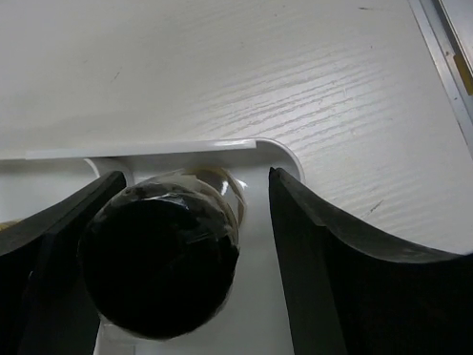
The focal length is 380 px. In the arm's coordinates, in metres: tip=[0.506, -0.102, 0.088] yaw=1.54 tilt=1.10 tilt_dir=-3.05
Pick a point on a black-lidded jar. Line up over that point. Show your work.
Black-lidded jar: at (160, 250)
Spot straight below the gripper: (221, 184)
Gap right in the picture ≈ 0.004 m
Gap up in the picture ≈ -0.023 m
Picture right, in the arm's axes = (cos(yaw), sin(yaw)) = (cos(1.54), sin(1.54)) = (0.031, 1.000)
Picture up, in the arm's axes = (-sin(yaw), cos(yaw)) = (-1.000, 0.031)
Move = gap right × picture right + gap up × picture up = 0.004 × (0.031, 1.000) + (-0.023) × (-1.000, 0.031) = (0.023, 0.003) m
New position = tip + move = (0.506, -0.102) + (0.023, 0.003) = (0.529, -0.099) m
Length of the move = √(0.023² + 0.003²) = 0.023 m
Lined up before moving (within 0.02 m)? 0.023 ≥ 0.02, so no
